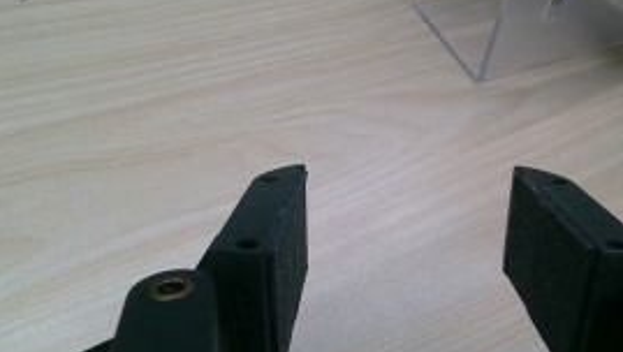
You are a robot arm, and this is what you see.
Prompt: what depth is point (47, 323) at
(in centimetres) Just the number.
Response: 15.9

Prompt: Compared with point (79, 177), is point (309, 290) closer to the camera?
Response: Yep

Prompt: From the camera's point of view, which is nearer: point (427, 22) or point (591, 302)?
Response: point (591, 302)

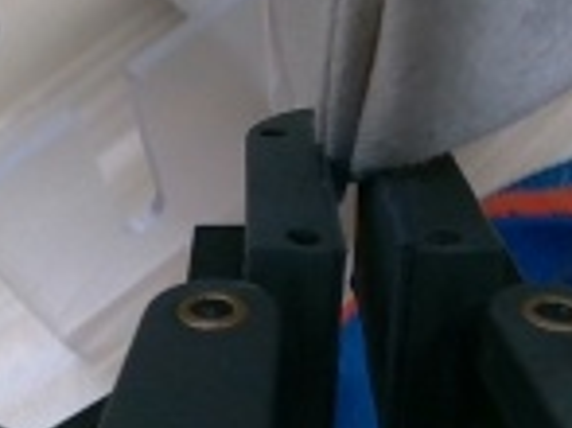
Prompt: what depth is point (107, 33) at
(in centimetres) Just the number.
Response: 22.3

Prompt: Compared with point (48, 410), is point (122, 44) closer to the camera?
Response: Nope

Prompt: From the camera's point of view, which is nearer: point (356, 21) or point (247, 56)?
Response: point (356, 21)

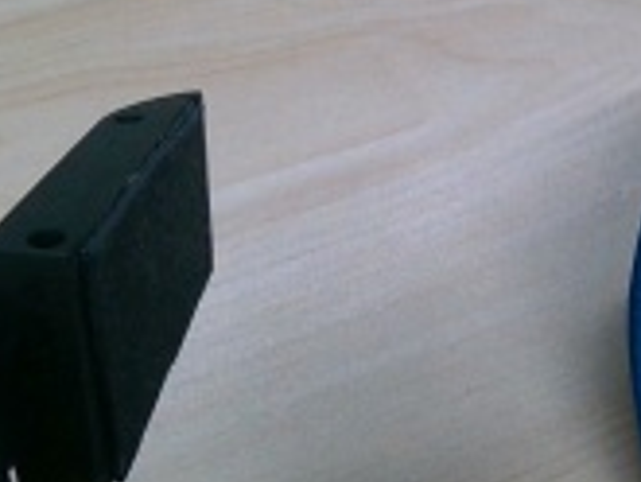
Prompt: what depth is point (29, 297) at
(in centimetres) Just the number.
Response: 7.6

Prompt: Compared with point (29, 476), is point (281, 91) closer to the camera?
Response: Nope

